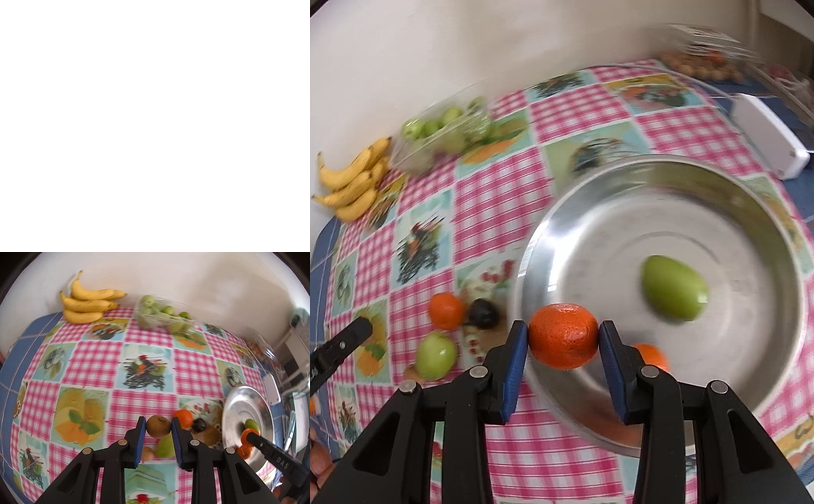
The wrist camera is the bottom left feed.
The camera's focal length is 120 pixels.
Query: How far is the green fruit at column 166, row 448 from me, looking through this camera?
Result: Maybe 0.159 m.
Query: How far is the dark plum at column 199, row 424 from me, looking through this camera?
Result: Maybe 0.196 m.
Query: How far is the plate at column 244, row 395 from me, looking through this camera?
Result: Maybe 0.260 m.
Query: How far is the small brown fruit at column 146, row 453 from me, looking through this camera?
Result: Maybe 0.158 m.
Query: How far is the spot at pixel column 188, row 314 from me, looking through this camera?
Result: Maybe 0.328 m.
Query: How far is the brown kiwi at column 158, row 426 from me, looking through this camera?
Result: Maybe 0.112 m.
